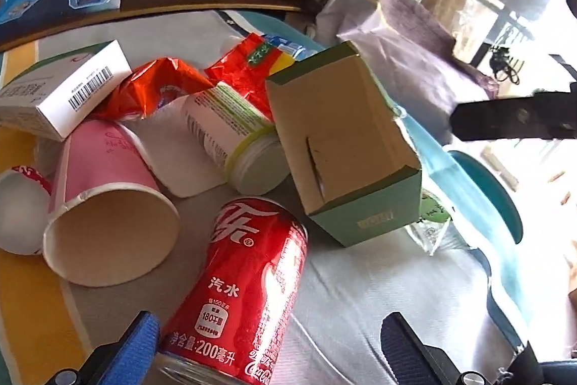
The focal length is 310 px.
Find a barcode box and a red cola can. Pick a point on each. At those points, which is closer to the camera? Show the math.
Barcode box: at (65, 93), depth ≈ 14.3 cm
Red cola can: at (241, 305), depth ≈ 12.2 cm
Compare the depths: 12.2 < 14.3
Answer: red cola can
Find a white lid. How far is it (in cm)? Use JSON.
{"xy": [14, 214], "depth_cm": 15.1}
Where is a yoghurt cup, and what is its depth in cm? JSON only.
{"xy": [231, 133], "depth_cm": 19.9}
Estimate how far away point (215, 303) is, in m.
0.12
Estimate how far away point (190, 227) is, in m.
0.20
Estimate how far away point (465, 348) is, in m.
0.20
